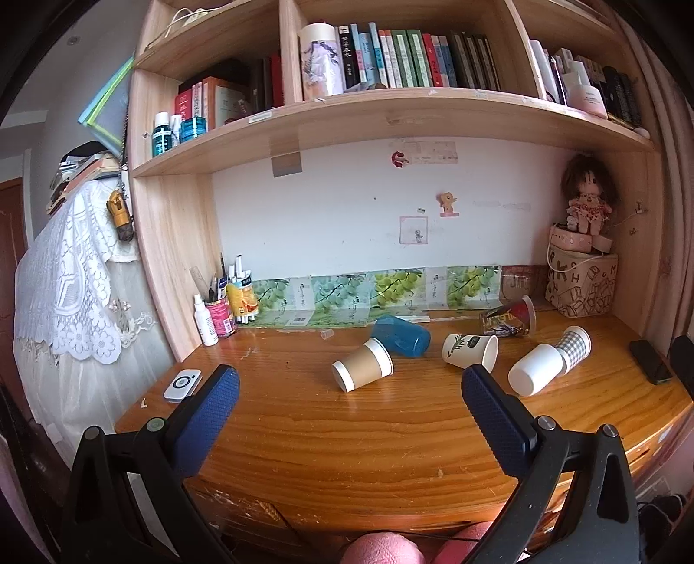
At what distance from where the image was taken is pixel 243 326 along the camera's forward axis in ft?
2.292

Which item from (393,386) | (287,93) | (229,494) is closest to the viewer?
(229,494)

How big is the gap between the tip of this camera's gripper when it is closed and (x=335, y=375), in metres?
0.310

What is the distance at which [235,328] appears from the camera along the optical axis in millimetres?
685

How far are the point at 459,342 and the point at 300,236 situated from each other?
18.69 inches

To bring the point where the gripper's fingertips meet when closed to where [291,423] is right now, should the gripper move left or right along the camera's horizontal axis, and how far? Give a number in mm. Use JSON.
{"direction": "left", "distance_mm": 84}

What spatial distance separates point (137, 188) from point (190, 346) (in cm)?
40.1

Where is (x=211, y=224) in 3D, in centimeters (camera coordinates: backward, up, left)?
(-67.8, 18.9, 39.0)

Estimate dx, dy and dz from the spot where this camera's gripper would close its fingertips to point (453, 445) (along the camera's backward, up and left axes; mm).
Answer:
(-153, -166, -137)

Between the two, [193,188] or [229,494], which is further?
[193,188]

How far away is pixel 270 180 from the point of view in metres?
0.649

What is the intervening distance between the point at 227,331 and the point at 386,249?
468 mm

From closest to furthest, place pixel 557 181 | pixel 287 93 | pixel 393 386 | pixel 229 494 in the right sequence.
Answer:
pixel 229 494 → pixel 287 93 → pixel 393 386 → pixel 557 181

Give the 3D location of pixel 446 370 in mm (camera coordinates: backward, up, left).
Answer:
(-434, -142, -174)

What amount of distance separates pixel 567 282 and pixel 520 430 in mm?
663

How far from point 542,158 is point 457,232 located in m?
0.340

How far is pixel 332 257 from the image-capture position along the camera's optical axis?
0.697 meters

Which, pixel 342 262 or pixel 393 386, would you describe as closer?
pixel 393 386

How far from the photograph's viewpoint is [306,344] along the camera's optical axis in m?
0.579

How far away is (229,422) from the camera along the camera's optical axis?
0.361 meters

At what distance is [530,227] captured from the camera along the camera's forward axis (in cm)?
58.0

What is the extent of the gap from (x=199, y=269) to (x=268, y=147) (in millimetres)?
359

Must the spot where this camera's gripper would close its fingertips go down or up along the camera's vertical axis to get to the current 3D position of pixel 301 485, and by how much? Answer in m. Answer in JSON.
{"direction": "down", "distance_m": 0.201}

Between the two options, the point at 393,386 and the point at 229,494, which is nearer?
the point at 229,494

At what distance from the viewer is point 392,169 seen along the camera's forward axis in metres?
0.597

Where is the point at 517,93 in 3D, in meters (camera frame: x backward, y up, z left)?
(-0.301, 0.349, -0.300)

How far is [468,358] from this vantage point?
39.2 centimetres
